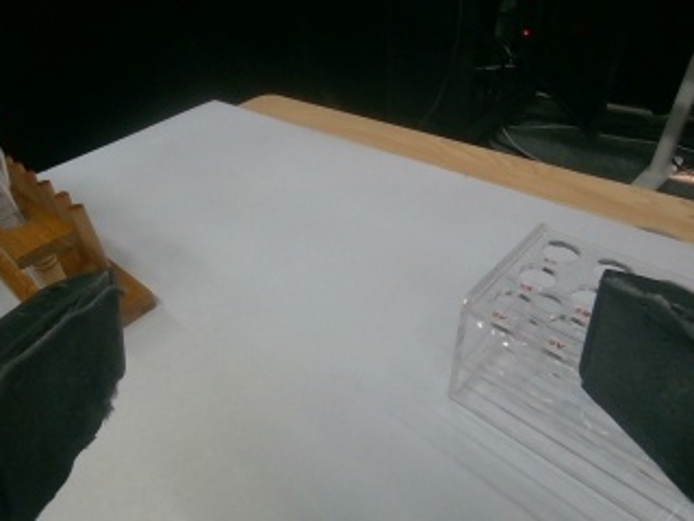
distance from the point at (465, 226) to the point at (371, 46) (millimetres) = 1317
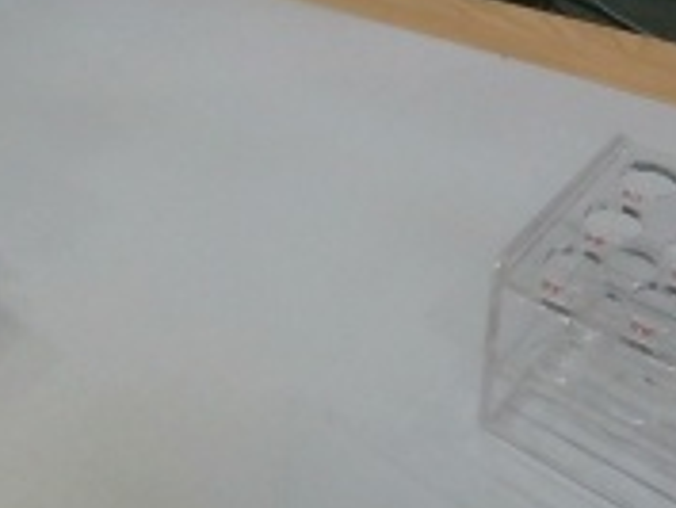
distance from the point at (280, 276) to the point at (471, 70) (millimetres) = 183
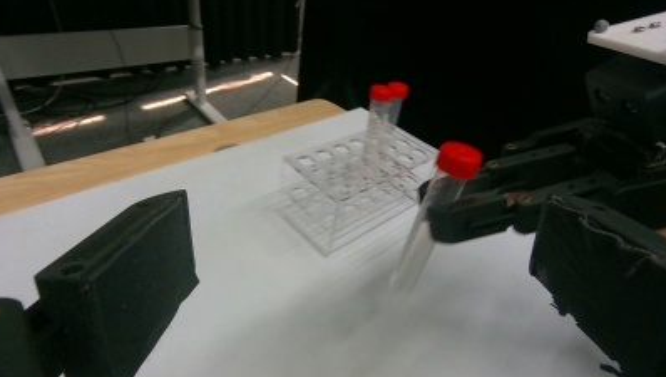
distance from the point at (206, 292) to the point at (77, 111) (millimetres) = 1783
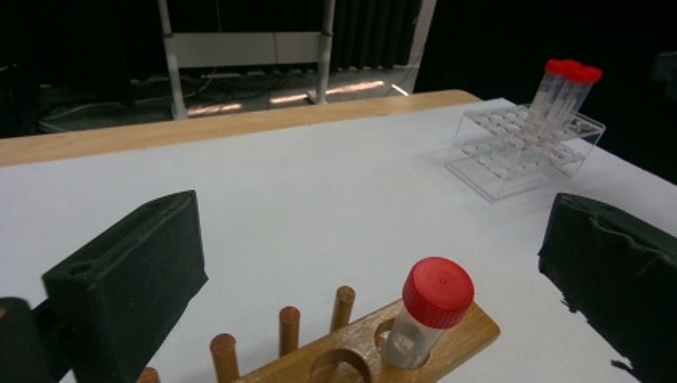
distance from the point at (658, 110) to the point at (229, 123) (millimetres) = 1000
